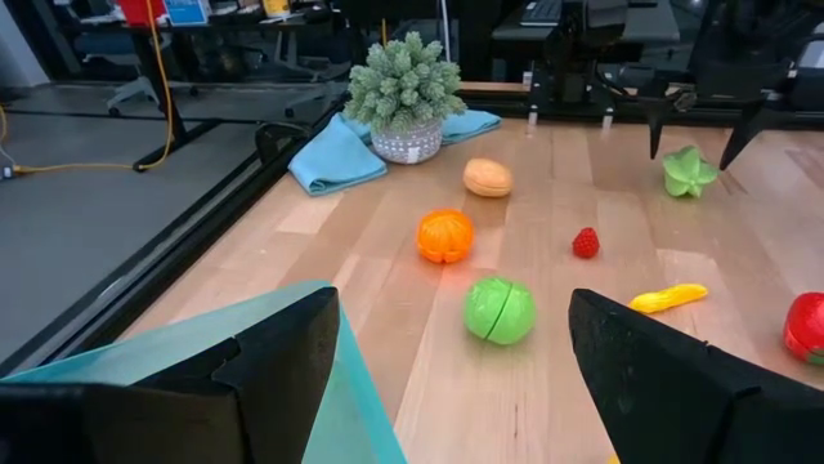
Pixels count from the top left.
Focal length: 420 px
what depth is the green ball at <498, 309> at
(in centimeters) 28.6 cm
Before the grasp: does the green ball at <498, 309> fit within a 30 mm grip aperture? no
